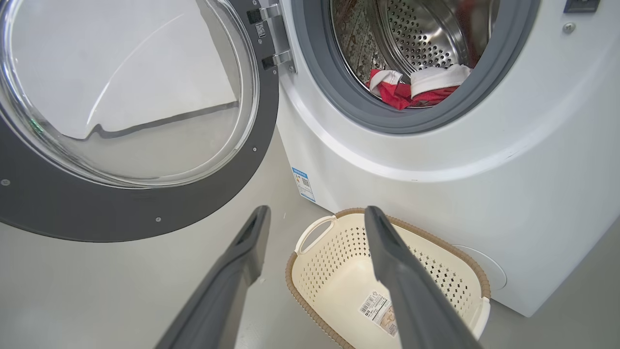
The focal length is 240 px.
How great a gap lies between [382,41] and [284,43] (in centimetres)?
32.5

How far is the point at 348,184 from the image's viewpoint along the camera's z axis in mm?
543

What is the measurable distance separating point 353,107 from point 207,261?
553 mm

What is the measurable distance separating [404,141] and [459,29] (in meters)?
0.389

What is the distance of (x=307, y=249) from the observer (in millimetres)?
469

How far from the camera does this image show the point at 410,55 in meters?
0.631

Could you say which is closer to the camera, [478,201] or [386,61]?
[478,201]

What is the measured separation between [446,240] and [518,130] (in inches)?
8.91

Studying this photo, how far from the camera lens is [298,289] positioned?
0.422 m

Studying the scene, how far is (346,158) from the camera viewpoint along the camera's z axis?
49.3 cm

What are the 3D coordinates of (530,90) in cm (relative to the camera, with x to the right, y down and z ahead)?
(22.9, -9.1, 23.8)

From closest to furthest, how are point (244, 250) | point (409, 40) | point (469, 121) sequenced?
point (244, 250)
point (469, 121)
point (409, 40)

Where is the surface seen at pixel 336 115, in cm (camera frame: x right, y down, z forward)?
(5.4, -12.2, 47.1)

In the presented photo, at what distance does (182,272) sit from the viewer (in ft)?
2.097

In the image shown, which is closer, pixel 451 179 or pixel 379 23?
pixel 451 179

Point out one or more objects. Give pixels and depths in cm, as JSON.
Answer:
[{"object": "small blue label", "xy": [303, 184], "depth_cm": 71.7}]

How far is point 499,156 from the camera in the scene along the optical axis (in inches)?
11.23

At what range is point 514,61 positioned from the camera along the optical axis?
0.237m
